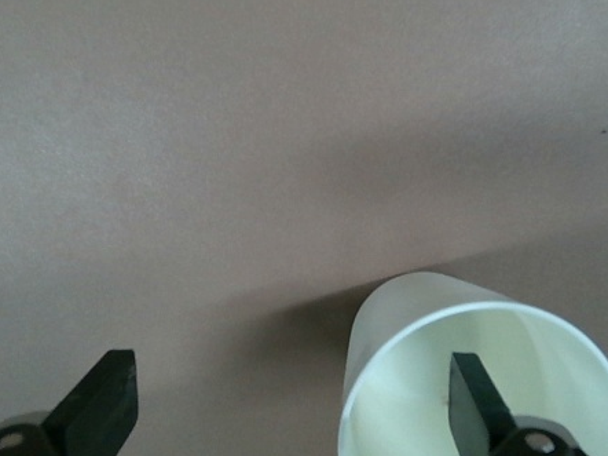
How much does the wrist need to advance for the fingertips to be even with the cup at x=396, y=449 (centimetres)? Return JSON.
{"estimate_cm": 2.6}
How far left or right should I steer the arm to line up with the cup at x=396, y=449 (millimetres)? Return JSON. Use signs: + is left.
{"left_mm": -36}
